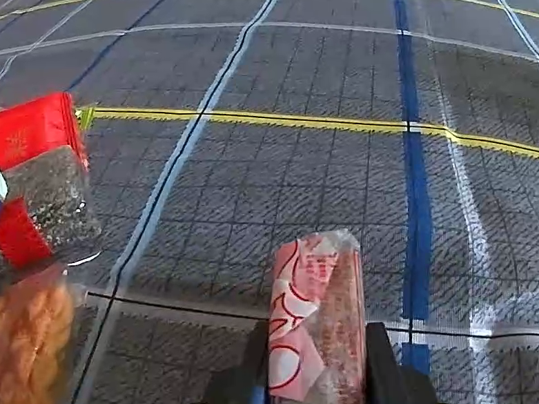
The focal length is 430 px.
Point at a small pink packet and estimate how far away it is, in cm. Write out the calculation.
Location: (316, 316)
Edge pixels: (269, 331), (364, 330)
Span in pixels = √((364 - 269)² + (331 - 330)²) = 95 px
True span ≈ 2.3 cm
Depth = focal length · true span / span in pixels = 430 · 2.3 / 95 = 10.4 cm
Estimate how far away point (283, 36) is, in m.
0.265
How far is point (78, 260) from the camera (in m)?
0.148
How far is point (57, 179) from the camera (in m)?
0.141
